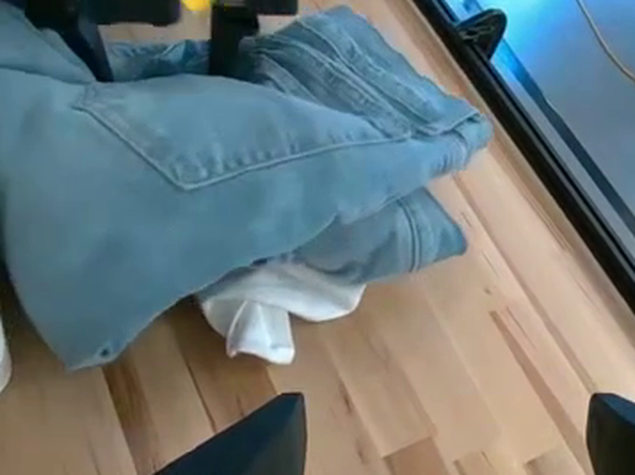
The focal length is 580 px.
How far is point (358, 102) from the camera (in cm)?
35.5
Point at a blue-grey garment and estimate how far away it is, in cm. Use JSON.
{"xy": [164, 177], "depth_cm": 27.3}
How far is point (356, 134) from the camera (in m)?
0.321
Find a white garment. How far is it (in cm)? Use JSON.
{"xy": [278, 290], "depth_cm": 34.9}
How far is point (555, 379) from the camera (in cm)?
44.1
